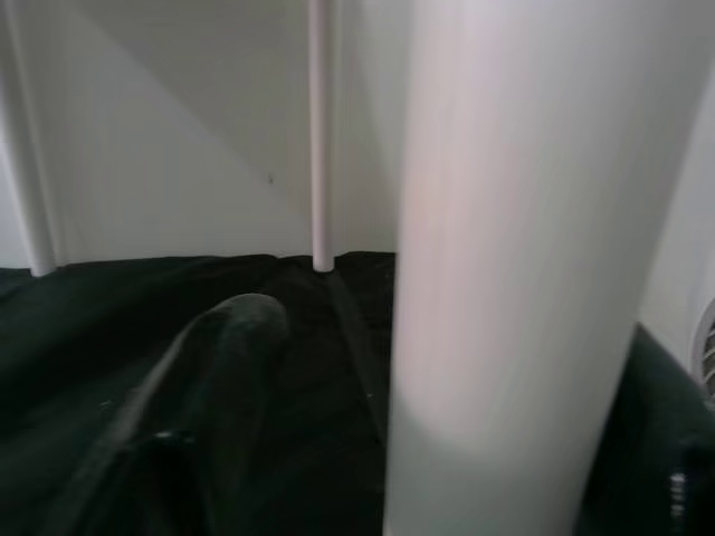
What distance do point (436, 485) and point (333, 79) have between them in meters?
0.564

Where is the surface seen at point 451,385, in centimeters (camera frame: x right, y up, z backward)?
(1.4, -1.7, -6.3)

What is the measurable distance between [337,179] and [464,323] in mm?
552

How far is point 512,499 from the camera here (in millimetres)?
64

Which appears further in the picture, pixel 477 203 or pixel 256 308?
pixel 256 308

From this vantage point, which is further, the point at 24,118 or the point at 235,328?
the point at 24,118

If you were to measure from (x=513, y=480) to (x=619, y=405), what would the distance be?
0.018m

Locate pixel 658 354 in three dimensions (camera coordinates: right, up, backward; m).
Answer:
(0.044, -0.013, -0.064)

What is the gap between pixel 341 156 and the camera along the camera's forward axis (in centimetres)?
59.2

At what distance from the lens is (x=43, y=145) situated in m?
0.532

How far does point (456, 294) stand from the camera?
0.200 ft

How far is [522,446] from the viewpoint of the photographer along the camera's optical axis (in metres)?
0.062

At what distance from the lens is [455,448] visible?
0.065 m

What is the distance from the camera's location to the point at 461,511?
0.066 m

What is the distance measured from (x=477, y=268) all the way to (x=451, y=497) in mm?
35

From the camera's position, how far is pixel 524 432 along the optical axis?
0.061 meters

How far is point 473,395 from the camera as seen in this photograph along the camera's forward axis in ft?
0.204

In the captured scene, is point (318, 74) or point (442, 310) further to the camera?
point (318, 74)

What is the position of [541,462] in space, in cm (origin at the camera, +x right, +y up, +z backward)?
(2.6, -2.8, -6.2)

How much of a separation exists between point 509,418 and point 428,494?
1.8 cm

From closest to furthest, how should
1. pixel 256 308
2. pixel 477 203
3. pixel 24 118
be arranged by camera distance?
pixel 477 203 < pixel 256 308 < pixel 24 118

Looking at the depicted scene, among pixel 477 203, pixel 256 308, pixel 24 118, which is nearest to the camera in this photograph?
pixel 477 203
